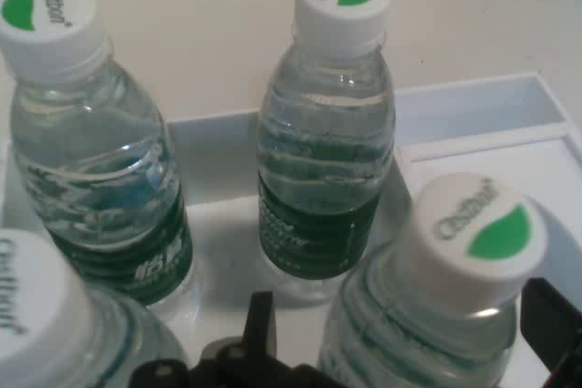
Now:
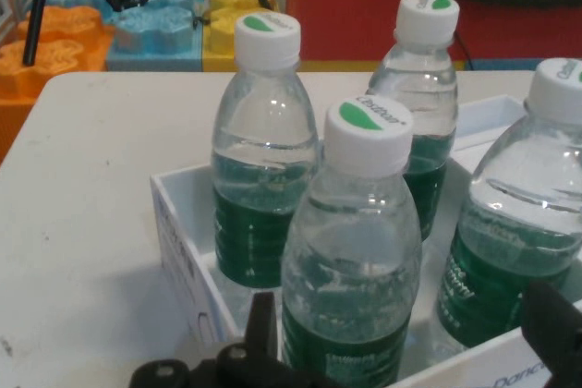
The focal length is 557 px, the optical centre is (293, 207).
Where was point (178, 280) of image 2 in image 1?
hidden
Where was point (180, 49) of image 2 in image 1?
out of view
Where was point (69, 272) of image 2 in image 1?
out of view
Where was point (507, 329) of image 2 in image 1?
out of view
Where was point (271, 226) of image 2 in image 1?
[97, 260]
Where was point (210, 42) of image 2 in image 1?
out of view
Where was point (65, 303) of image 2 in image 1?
out of view
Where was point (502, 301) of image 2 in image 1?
out of view
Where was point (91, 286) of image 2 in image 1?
out of view
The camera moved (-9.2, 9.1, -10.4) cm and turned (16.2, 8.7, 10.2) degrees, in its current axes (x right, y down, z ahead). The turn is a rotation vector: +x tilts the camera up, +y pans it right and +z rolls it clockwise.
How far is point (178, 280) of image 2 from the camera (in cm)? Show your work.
In image 1: hidden, so can't triangulate
Estimated depth ≈ 35.2 cm
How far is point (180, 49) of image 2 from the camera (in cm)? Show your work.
In image 1: out of view, so can't triangulate
Estimated depth ≈ 90.8 cm
